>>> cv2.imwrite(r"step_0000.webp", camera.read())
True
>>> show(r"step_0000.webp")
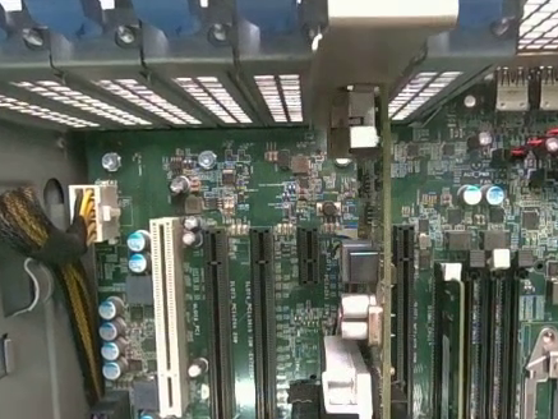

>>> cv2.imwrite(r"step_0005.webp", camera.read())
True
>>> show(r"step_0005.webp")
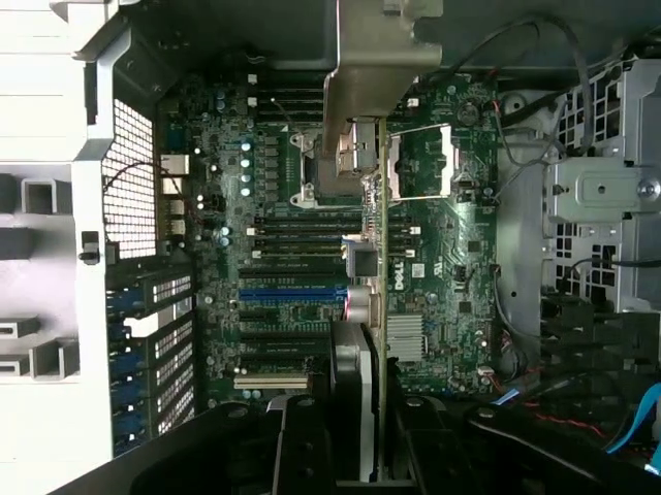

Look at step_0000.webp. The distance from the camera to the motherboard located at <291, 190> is 22.2 centimeters.
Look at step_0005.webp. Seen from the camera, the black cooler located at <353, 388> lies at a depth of 11.6 centimeters.
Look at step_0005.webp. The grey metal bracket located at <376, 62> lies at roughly 9.0 centimeters from the camera.
